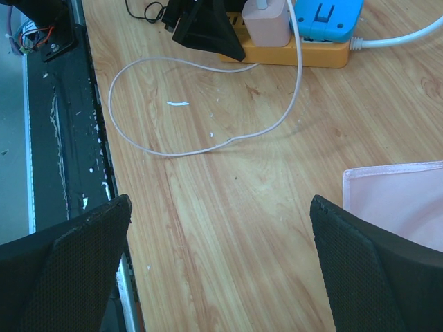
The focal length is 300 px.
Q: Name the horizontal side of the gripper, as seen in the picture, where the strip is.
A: Right.
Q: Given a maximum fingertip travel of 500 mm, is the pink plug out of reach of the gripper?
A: No.
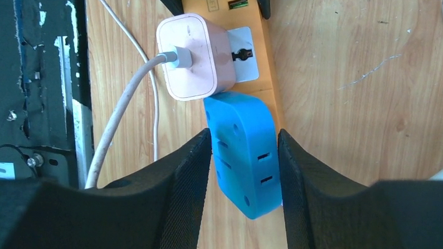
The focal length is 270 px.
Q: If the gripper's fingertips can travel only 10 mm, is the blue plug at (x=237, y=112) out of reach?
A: Yes.
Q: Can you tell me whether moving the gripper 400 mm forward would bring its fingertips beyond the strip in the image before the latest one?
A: Yes.
